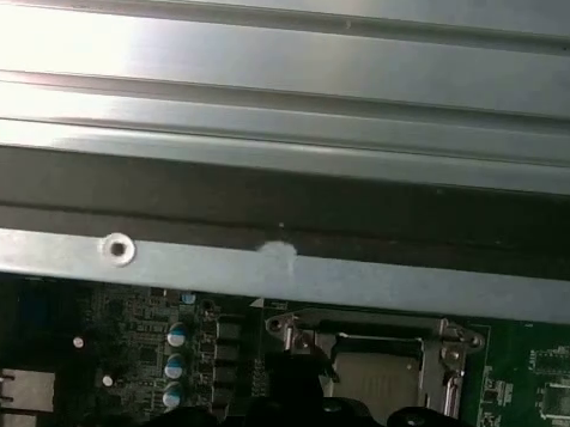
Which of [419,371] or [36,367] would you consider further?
[419,371]

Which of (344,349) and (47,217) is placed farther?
(344,349)

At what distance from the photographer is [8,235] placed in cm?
6.7

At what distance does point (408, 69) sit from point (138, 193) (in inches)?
8.18

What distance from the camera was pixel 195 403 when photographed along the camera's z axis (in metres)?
0.23

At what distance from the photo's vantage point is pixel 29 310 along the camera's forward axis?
0.21 metres

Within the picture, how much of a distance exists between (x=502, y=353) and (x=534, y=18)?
16.8cm

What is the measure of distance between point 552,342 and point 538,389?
0.079 feet

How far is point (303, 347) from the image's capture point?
223 mm

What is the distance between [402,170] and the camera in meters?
0.24

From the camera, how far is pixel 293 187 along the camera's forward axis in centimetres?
6.9

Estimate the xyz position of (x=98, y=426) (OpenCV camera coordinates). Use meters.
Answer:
(-0.089, 0.102, 0.225)

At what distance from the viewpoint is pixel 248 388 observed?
9.07 inches

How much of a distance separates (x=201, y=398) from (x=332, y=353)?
0.07m

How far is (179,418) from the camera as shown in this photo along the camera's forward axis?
106mm

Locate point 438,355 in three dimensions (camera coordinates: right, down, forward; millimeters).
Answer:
(72, 67, 228)

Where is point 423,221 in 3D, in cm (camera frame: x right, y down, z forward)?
(2.0, 0.1, 7.0)

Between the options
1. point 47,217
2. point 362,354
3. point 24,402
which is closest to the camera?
point 47,217

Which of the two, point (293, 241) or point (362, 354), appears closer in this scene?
point (293, 241)

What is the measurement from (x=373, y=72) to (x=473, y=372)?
0.515 feet

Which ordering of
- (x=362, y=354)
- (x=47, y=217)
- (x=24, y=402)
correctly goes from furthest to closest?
(x=362, y=354) → (x=24, y=402) → (x=47, y=217)

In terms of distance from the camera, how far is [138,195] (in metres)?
0.07

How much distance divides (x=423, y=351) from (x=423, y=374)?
11 mm
